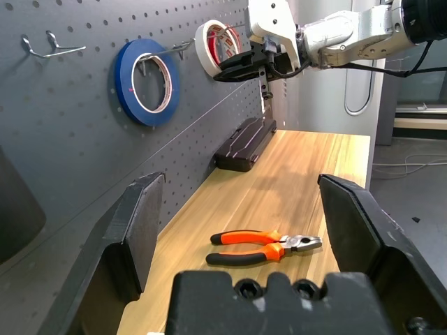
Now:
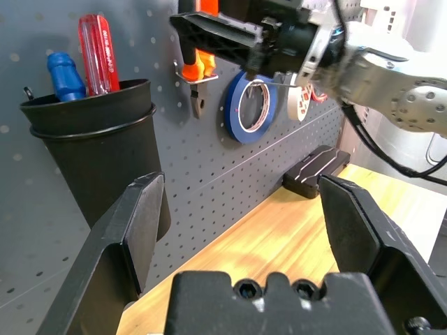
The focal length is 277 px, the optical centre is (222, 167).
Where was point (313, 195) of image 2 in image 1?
[247, 167]
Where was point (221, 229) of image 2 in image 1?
[157, 227]
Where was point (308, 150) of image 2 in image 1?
[234, 126]
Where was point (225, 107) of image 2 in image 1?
[117, 88]
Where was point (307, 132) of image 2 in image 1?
[227, 107]
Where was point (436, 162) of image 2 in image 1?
[355, 112]
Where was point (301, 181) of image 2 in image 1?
[232, 157]
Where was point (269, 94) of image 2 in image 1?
[168, 68]
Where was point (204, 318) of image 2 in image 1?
on the gripper
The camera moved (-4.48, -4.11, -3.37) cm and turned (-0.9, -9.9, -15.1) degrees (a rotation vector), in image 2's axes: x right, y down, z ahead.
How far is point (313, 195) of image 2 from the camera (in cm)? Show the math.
In image 1: (247, 167)
Lens distortion: small
Corrected for the turn = (247, 167) rotated by (0.9, 9.9, 15.1) degrees = (296, 176)
Shift in y = 176 - 195 = -19 px
Pixels from centre = 176 - 167 = 9 px
Depth = (focal length · move down - pixels from centre · move ahead) / shift = (277 · (-4.11) - 9 · (-3.37)) / (-19) = (-1138.47 - (-30.33)) / (-19) = -1108.14 / (-19) = 58.3 cm
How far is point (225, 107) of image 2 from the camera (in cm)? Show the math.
In image 1: (117, 88)
Lens distortion: small
Corrected for the turn = (117, 88) rotated by (0.9, 9.9, 15.1) degrees = (191, 69)
Shift in y = 69 - 107 = -38 px
Pixels from centre = 69 - 167 = -98 px
Depth = (focal length · move down - pixels from centre · move ahead) / shift = (277 · (-4.11) - (-98) · (-3.37)) / (-38) = (-1138.47 - 330.26) / (-38) = -1468.73 / (-38) = 38.7 cm
